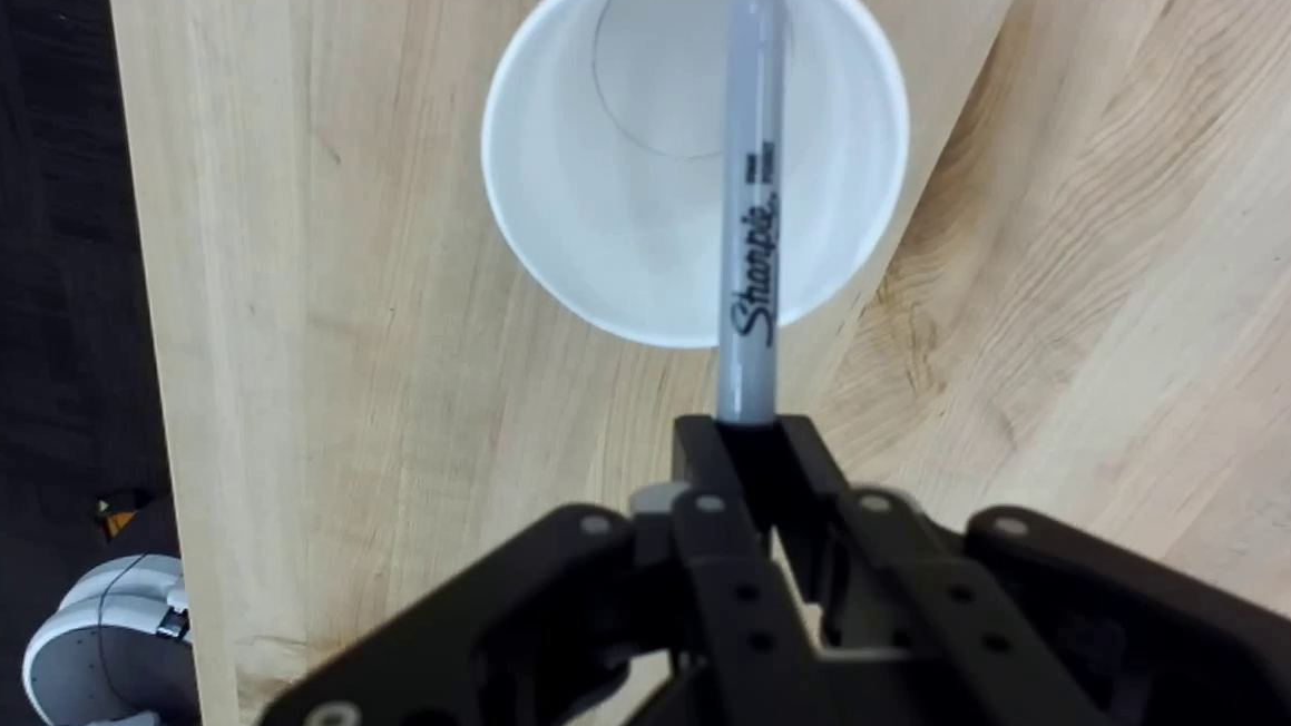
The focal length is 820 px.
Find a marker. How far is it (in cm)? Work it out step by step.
Location: (754, 232)
Endpoints: (723, 205), (780, 207)
Apparent size = √((780 - 723)² + (207 - 205)²) = 57 px
Real size ≈ 1.1 cm
Depth = focal length × real size / apparent size = 820 × 1.1 / 57 = 15.8 cm
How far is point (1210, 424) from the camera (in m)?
0.320
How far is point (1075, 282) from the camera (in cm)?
29.3
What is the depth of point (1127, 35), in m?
0.247
